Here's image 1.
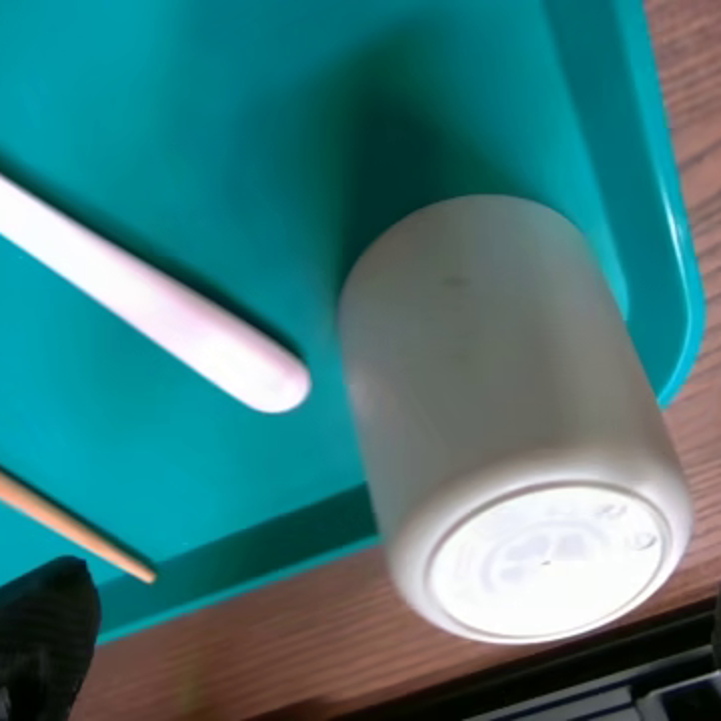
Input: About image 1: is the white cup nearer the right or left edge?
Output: right
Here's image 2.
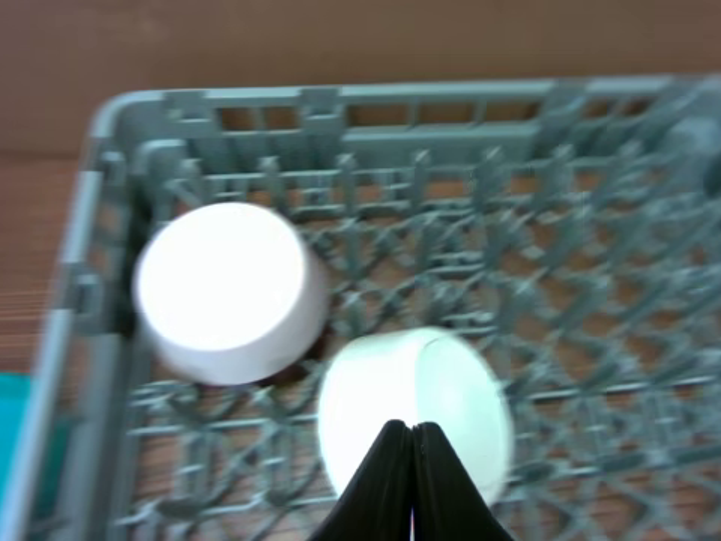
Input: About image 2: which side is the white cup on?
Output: left
